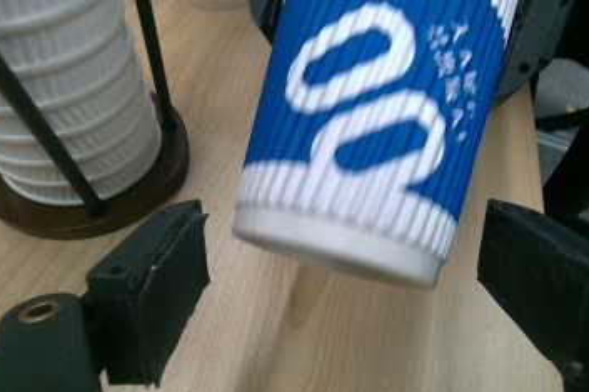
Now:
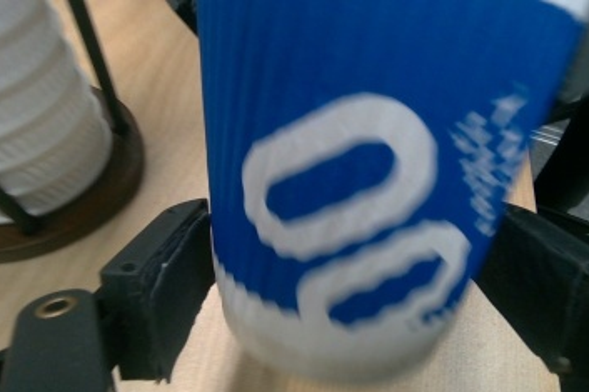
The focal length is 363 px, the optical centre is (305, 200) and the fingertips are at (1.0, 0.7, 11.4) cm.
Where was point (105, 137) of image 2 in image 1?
[158, 133]
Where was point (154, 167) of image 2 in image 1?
[197, 160]
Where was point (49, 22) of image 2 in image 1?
[126, 35]
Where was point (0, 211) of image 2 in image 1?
[75, 194]
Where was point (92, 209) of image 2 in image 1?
[147, 195]
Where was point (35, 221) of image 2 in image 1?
[101, 204]
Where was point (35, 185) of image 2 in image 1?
[104, 173]
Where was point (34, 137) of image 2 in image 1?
[108, 131]
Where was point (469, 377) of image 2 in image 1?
[478, 352]
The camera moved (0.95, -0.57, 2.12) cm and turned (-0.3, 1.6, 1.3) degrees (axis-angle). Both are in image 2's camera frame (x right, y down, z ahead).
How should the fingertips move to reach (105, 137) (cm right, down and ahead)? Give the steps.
Match in image 1: (158, 133)
Lens distortion: small
With the camera's turn undone = (158, 133) rotated by (0.3, -1.6, -1.3) degrees = (144, 134)
Shift in x = 144 - 105 = 39 px
Pixels from centre = 144 - 305 = -161 px
Depth = (focal length · move right - pixels from centre · move ahead) / shift = (363 · 0.95 - (-161) · 2.12) / 39 = (344.85 - (-341.32)) / 39 = 686.17 / 39 = 17.6 cm
Right of the camera = (x - centre x) · depth / focal length = (105 - 305) · 17.6 / 363 = -9.7 cm
Down from the camera = (y - centre y) · depth / focal length = (137 - 200) · 17.6 / 363 = -3.1 cm
From the fingertips = (right, down, depth) - fingertips = (-9.7, -3.1, 17.6) - (1.0, 0.7, 11.4) = (-10.7, -3.8, 6.2) cm
Between the fingers? no
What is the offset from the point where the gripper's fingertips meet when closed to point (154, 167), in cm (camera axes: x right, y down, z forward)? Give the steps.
Match in image 1: (197, 160)
Lens distortion: small
With the camera's turn undone = (197, 160) rotated by (0.3, -1.6, -1.3) degrees = (185, 160)
Shift in x = 185 - 154 = 31 px
Pixels from centre = 185 - 305 = -120 px
Depth = (focal length · move right - pixels from centre · move ahead) / shift = (363 · 0.95 - (-120) · 2.12) / 31 = (344.85 - (-254.4)) / 31 = 599.25 / 31 = 19.3 cm
Right of the camera = (x - centre x) · depth / focal length = (154 - 305) · 19.3 / 363 = -8.0 cm
Down from the camera = (y - centre y) · depth / focal length = (167 - 200) · 19.3 / 363 = -1.8 cm
From the fingertips = (right, down, depth) - fingertips = (-8.0, -1.8, 19.3) - (1.0, 0.7, 11.4) = (-9.0, -2.5, 7.9) cm
Between the fingers? no
